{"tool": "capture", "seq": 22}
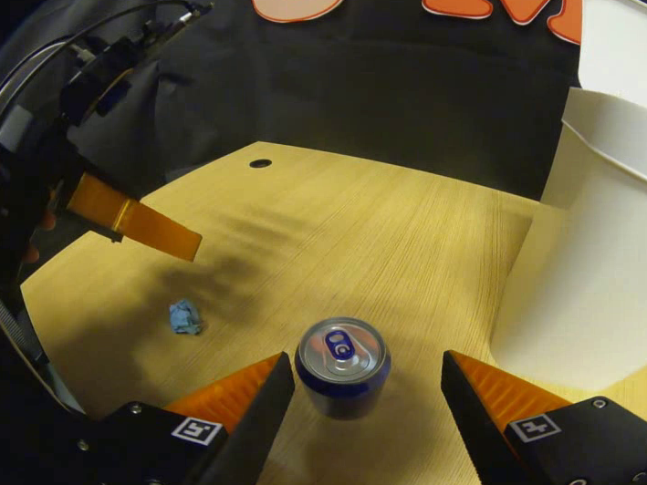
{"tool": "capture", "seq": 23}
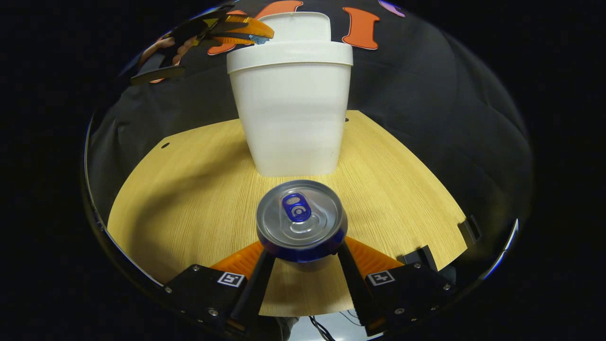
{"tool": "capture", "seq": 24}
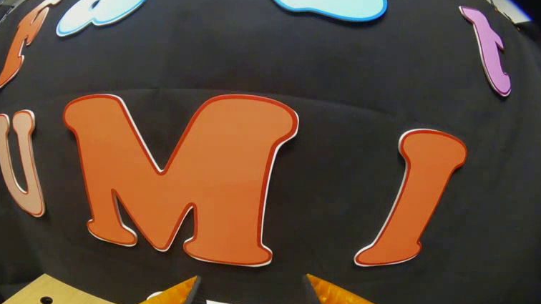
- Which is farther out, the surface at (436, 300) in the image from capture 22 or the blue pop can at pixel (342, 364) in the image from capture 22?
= surface at (436, 300) in the image from capture 22
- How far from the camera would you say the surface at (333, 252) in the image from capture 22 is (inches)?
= 15.7
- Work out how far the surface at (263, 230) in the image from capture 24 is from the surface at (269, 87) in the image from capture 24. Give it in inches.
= 8.7
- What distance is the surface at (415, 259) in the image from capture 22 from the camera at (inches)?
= 14.9
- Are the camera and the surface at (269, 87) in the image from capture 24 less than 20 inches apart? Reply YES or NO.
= YES
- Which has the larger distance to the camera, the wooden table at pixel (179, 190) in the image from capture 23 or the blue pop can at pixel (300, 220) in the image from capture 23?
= wooden table
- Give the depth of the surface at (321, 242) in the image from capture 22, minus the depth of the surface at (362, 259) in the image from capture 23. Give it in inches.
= 12.8
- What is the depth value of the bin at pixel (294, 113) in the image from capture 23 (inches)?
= 7.8
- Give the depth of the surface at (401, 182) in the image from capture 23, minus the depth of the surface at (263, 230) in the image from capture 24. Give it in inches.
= -1.9
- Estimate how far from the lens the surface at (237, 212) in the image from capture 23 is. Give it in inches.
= 8.6
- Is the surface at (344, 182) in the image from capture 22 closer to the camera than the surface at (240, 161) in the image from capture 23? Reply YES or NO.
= NO
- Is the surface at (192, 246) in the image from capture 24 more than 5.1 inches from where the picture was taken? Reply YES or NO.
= YES
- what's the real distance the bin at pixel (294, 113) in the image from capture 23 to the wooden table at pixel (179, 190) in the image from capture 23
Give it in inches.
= 11.7
